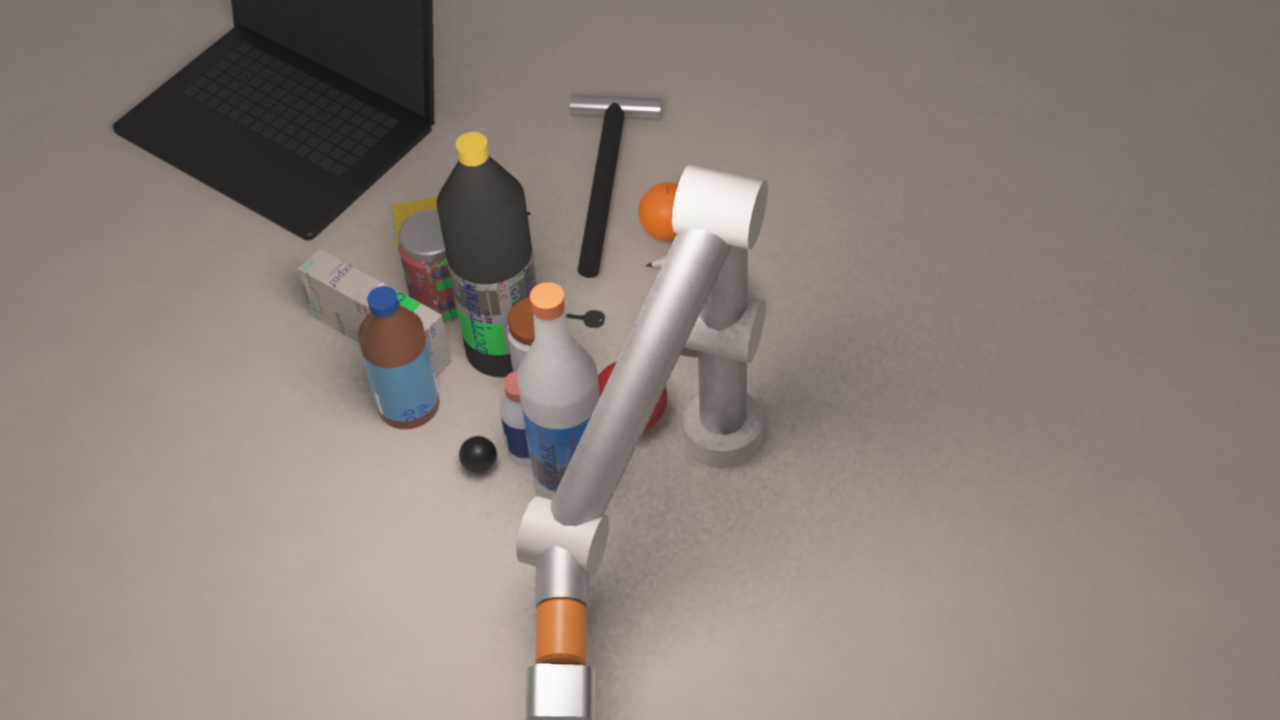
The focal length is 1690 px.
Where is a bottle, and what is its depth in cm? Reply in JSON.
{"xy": [485, 251], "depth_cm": 166.9}
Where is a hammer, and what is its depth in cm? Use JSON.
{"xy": [606, 164], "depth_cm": 198.7}
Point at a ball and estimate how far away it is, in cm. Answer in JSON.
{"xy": [477, 454], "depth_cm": 172.5}
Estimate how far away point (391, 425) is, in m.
1.793
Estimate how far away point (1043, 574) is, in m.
1.654
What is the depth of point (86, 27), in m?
2.215
